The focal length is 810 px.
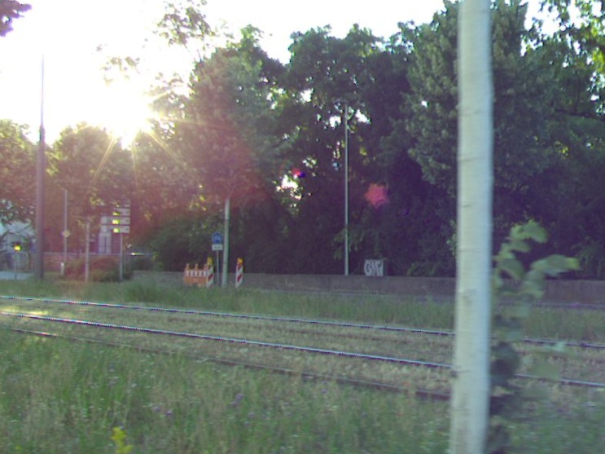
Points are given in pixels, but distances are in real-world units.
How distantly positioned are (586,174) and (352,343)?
2033 cm

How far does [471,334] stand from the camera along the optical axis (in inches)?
536

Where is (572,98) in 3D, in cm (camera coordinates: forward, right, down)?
(2684, 925, -432)

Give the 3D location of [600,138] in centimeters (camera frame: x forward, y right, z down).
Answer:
(6472, 2476, -721)

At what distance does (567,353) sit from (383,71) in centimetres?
2582

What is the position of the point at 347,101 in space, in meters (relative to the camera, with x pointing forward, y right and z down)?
(39.80, 2.22, -5.92)

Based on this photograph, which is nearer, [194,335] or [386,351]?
[386,351]

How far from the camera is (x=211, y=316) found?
749 inches

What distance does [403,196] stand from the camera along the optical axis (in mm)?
35626

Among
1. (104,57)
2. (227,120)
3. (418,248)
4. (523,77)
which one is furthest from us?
(104,57)

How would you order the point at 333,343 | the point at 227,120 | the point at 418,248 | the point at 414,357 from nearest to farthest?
the point at 414,357 → the point at 333,343 → the point at 227,120 → the point at 418,248

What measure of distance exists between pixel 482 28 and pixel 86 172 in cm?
3114

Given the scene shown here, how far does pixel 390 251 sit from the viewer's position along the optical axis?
3644 cm

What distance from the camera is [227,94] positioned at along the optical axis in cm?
2586

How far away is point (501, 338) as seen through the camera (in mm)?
12712

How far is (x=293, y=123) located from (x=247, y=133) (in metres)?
17.1

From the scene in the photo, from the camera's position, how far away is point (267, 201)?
41.9 m

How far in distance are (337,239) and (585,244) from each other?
1411 cm

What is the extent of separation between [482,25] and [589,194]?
2694 centimetres

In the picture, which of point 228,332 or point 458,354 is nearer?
point 458,354

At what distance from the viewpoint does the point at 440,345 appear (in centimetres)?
1182

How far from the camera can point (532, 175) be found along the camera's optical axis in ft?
57.2

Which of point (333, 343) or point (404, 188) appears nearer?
point (333, 343)
